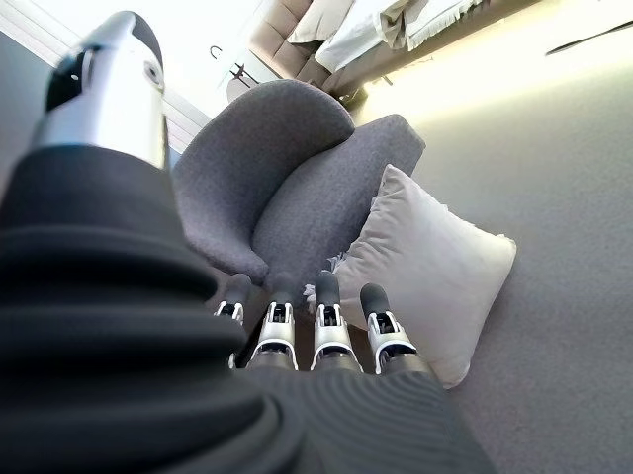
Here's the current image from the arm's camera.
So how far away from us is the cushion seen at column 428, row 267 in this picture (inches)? 26.4 in
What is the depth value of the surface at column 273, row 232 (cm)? 101.2 cm
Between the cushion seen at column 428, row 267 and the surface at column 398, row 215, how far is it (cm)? 12.8 cm
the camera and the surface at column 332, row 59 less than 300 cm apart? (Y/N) Y
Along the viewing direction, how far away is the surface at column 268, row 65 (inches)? 93.5 in
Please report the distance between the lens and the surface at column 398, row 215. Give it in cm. 70.5 cm
